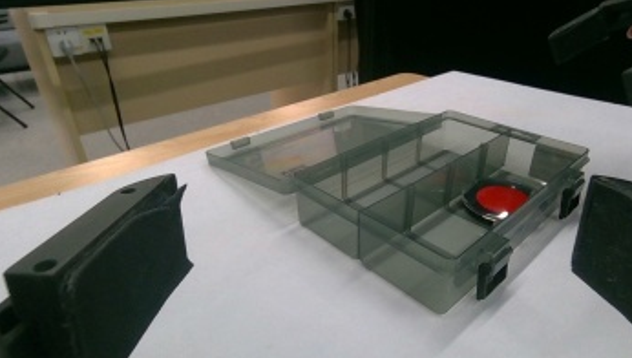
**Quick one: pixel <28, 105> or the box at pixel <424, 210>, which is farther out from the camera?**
pixel <28, 105>

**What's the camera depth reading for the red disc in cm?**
29.7

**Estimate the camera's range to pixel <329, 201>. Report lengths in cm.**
25.0

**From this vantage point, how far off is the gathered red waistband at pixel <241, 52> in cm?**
not in the image

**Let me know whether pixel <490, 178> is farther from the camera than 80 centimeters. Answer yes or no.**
no

